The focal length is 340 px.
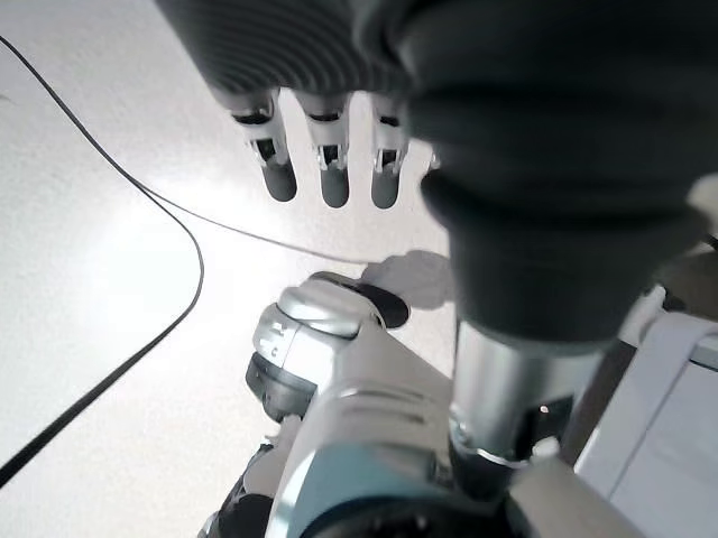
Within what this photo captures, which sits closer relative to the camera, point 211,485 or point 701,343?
point 701,343

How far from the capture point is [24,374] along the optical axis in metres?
0.620

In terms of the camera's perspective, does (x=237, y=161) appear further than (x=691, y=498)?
Yes

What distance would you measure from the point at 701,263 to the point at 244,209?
2.817 feet

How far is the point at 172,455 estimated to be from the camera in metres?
0.635

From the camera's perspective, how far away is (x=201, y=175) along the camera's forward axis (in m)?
0.579

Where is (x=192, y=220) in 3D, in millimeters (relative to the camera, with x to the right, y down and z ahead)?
(-278, -137, 596)

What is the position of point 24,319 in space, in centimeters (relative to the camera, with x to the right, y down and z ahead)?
(-58.3, 3.7, 61.2)

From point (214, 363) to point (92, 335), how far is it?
219mm

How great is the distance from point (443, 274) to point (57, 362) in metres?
0.722

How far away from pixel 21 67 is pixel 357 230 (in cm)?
61.0

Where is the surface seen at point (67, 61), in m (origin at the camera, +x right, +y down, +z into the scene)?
(-0.459, -0.385, 0.552)

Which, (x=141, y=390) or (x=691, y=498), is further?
(x=141, y=390)

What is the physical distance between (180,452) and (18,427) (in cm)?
29.8

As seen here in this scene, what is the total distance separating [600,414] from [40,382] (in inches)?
38.46

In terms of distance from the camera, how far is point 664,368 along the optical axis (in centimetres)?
49.5

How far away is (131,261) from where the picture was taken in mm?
602

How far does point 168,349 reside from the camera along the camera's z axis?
614 millimetres

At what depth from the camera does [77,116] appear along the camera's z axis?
571 millimetres

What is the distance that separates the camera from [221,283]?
0.610m

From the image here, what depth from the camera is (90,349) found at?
0.614 m
